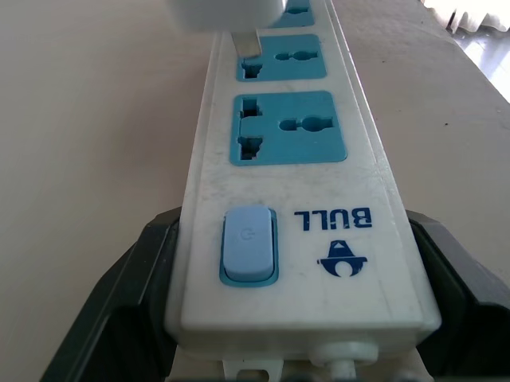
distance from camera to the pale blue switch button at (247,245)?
Approximately 69 mm.
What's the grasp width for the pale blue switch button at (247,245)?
Approximately 11 mm.
